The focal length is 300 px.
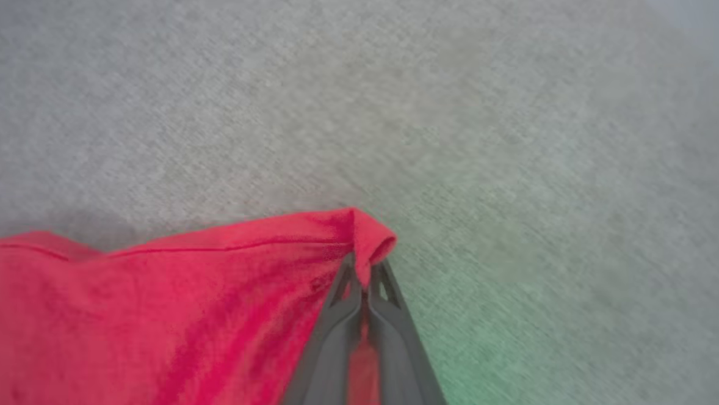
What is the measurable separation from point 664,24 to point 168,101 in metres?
0.211

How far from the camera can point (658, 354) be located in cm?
10.6

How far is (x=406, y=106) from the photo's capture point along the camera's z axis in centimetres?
11.1

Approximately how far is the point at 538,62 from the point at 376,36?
0.064 m

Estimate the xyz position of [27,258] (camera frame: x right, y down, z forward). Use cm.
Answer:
(-10.4, 1.7, 9.1)

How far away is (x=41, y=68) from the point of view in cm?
10.7

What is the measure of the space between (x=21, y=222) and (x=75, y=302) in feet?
0.131

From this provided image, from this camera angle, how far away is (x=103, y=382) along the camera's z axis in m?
0.088

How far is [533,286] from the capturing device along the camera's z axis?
10.5 cm

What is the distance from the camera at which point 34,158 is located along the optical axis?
0.103 metres

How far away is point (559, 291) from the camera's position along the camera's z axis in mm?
105

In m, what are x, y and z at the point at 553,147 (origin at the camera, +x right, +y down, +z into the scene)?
(0.073, -0.021, 0.113)

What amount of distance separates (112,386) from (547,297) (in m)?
0.144

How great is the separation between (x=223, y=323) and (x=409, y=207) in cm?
7.1

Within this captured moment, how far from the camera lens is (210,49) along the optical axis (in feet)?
0.360

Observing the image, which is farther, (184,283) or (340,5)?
(340,5)

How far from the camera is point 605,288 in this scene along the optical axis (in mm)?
107

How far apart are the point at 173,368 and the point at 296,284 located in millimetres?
45

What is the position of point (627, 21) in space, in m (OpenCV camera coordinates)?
(0.117, -0.080, 0.128)
